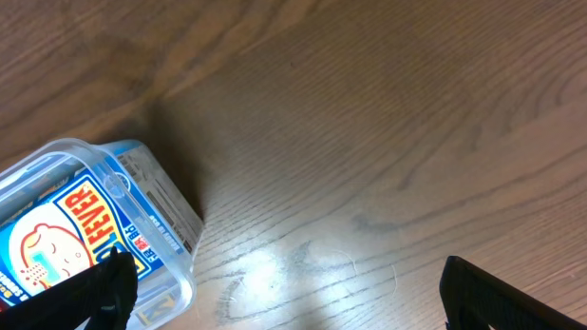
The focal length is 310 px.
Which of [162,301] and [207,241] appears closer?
[162,301]

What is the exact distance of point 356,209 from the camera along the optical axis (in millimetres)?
298

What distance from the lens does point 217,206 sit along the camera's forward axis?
0.289m

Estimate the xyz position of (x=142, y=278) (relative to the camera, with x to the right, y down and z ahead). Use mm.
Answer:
(-131, 99, 264)

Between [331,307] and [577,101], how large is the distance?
1.006 feet

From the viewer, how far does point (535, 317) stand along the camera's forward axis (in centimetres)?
6.1

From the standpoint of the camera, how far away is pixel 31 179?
0.210 metres

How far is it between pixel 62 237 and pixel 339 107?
0.860ft

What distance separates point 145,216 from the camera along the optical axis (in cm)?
20.5

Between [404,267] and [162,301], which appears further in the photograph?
[404,267]

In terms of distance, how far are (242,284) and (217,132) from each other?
6.05 inches

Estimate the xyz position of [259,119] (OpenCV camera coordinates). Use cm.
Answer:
(-3.0, -4.0, 27.4)

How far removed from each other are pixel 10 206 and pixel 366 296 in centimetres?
33.2

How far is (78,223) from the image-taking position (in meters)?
0.252

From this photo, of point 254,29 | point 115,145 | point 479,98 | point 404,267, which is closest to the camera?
point 115,145

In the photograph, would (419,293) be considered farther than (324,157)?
Yes

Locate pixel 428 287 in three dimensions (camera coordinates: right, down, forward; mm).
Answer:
(141, 128, 321)

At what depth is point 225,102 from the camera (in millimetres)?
269

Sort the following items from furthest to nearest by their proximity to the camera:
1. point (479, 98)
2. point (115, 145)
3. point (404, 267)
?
point (404, 267) → point (479, 98) → point (115, 145)

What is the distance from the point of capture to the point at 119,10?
24.7 centimetres

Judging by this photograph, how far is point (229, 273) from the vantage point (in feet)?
0.998

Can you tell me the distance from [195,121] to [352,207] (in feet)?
0.546

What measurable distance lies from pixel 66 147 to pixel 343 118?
0.207m
